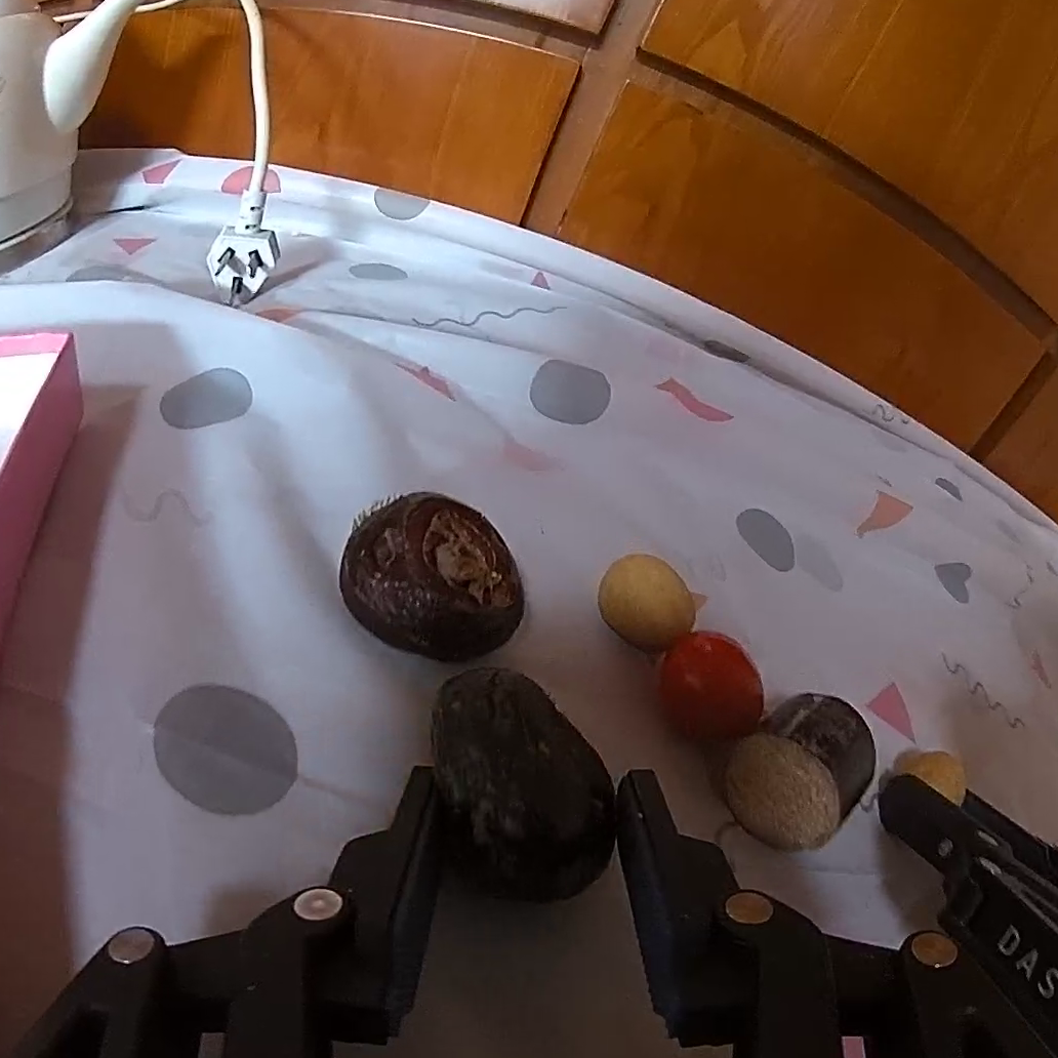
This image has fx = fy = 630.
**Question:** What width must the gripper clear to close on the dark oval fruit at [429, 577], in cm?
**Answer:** 4.4

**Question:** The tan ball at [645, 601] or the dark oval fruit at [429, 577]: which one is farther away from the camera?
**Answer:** tan ball

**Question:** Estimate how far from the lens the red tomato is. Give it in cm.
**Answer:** 15.5

